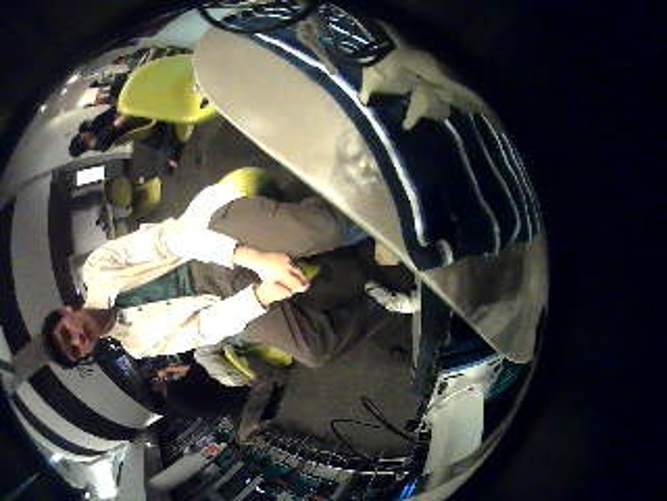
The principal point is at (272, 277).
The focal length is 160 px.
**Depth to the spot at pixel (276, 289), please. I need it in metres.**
roughly 0.417 metres

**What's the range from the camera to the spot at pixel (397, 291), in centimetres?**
roughly 68.9 centimetres

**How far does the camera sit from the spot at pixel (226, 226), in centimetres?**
roughly 41.7 centimetres

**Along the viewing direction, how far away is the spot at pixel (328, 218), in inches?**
roughly 14.0 inches

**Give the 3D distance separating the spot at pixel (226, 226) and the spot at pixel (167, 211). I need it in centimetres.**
roughly 207.8 centimetres

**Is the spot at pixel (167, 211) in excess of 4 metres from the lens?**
no

